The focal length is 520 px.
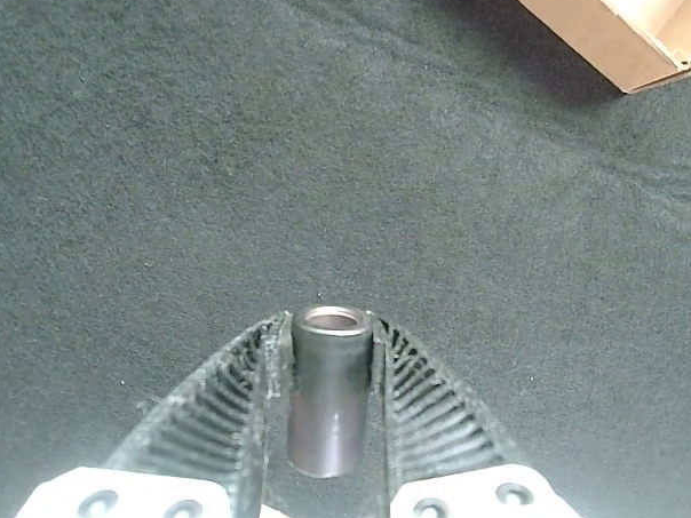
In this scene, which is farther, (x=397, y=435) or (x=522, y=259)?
(x=522, y=259)

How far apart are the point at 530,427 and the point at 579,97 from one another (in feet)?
0.517

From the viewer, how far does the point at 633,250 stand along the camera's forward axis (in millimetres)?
252

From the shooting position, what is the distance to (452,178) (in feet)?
0.790

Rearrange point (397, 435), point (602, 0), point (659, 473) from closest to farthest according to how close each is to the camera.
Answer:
point (397, 435), point (602, 0), point (659, 473)

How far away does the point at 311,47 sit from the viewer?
0.763 feet

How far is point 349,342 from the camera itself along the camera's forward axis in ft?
0.412

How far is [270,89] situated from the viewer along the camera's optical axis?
0.755 feet

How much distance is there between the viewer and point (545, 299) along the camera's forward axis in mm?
247

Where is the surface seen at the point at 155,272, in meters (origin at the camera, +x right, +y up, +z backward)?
(-0.082, -0.006, -0.224)

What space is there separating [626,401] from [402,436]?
0.668 ft

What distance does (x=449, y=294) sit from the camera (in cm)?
24.1

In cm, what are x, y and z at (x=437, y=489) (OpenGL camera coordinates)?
(1.4, -3.6, -8.1)

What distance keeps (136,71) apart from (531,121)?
180 mm

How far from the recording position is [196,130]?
226 mm

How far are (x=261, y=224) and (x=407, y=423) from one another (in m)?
0.148
